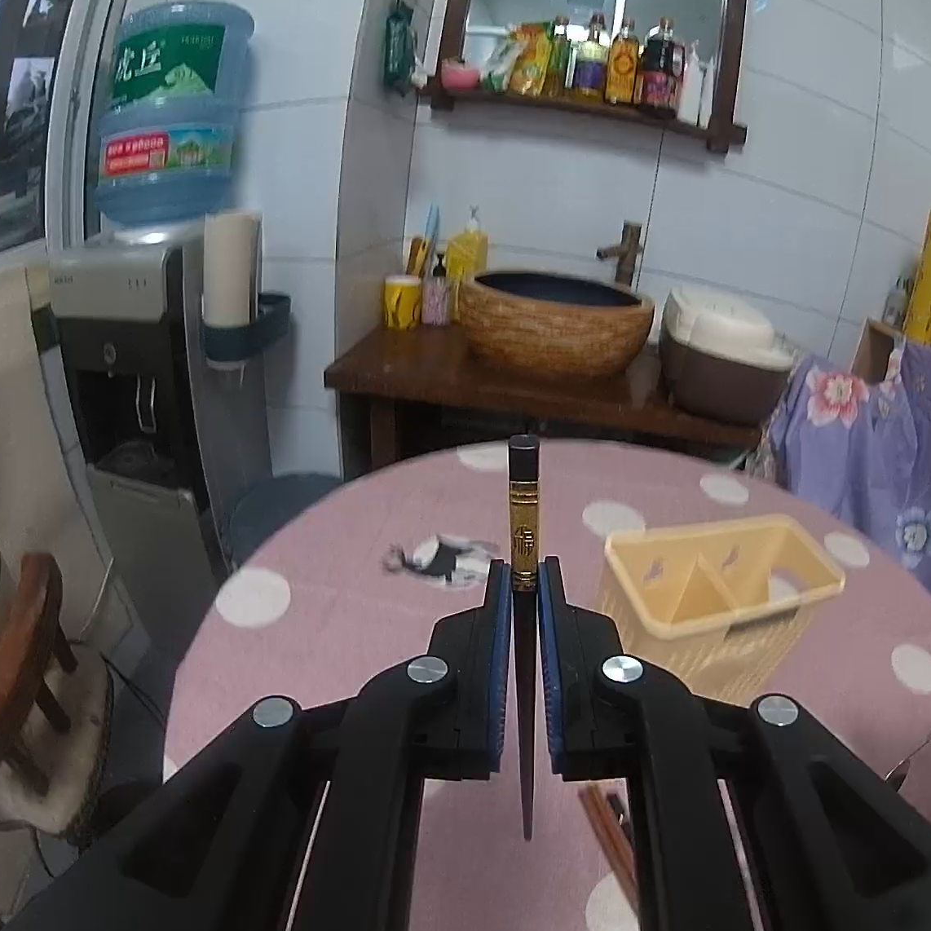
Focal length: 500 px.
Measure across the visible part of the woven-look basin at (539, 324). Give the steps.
True size ≈ 34.3 cm
Edges: (460, 315), (646, 336)
Size in the image = √((646 - 460)² + (336 - 315)²) = 187 px
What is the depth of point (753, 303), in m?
1.18
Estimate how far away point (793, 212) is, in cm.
104.8
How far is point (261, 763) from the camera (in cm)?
5.1
